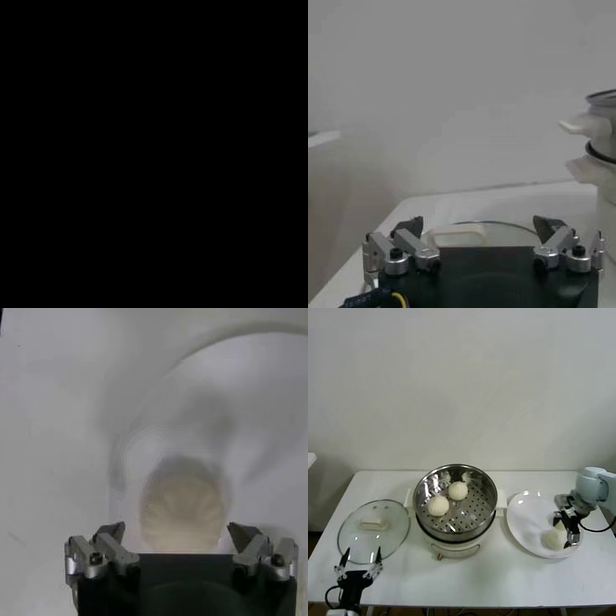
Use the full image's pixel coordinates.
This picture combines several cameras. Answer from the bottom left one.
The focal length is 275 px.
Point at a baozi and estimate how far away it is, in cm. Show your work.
Position in the image: (181, 509)
Edges: (140, 513), (224, 513)
Size in the image = 224 - 140 = 84 px
Actual size: about 8.5 cm
Distance = focal length * actual size / size in the image = 275 * 8.5 / 84 = 27.8 cm
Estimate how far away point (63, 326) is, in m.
0.282
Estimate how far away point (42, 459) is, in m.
0.284
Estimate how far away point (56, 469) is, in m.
0.284
